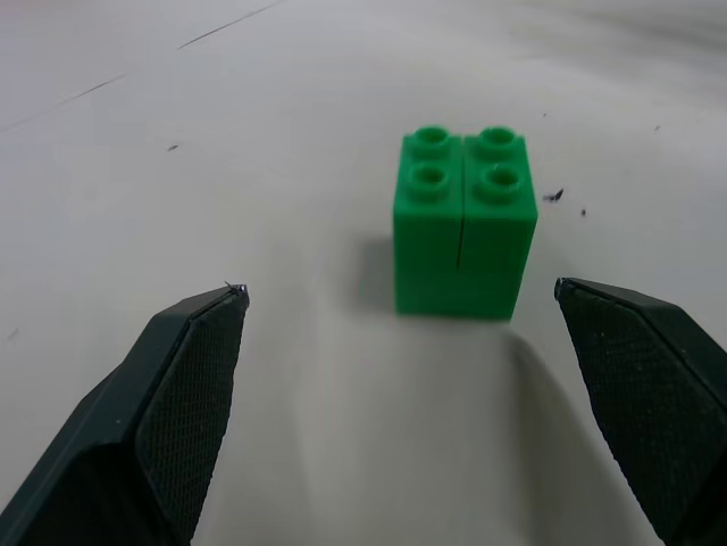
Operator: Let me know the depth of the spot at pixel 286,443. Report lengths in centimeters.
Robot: I'd say 9.9 cm.
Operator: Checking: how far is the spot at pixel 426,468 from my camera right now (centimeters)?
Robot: Close to 9.3 cm.
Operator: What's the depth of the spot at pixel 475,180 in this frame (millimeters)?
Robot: Around 102 mm.
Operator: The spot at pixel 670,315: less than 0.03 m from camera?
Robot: No.
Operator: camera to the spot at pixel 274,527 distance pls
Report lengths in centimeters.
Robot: Approximately 8.6 cm.
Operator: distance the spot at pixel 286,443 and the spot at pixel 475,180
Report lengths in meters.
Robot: Somewhere around 0.073 m.
